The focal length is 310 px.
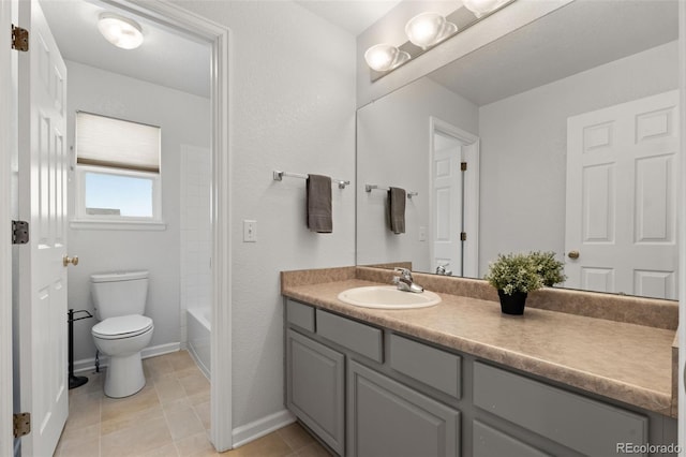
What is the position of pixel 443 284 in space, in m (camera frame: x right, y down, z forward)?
(0.52, 0.29, 1.61)

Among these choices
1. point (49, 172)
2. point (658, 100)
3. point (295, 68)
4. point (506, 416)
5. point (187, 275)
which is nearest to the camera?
point (506, 416)

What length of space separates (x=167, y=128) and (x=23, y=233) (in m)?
1.97

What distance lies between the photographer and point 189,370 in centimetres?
248

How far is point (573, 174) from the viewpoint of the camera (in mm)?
1174

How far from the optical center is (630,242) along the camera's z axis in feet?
3.42

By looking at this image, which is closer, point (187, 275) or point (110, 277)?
point (110, 277)

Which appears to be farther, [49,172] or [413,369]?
[49,172]

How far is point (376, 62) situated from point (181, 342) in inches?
113

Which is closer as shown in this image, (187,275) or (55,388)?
(55,388)

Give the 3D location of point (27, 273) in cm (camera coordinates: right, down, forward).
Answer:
(-119, 17, 117)

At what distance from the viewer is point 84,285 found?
8.03 feet

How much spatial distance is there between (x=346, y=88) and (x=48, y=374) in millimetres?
2209

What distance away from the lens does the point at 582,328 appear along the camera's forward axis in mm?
991

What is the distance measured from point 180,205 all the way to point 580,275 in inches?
117

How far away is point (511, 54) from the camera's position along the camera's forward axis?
1.38 m

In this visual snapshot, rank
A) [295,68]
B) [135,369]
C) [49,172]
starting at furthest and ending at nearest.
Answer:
1. [135,369]
2. [295,68]
3. [49,172]

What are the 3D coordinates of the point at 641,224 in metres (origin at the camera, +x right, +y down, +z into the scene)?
(0.98, -0.01, 1.02)

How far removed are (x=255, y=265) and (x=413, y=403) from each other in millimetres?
1016

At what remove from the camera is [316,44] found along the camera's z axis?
1.92m

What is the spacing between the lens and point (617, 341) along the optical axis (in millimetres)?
875

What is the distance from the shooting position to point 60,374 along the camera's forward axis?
164cm

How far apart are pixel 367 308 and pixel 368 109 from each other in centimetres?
136
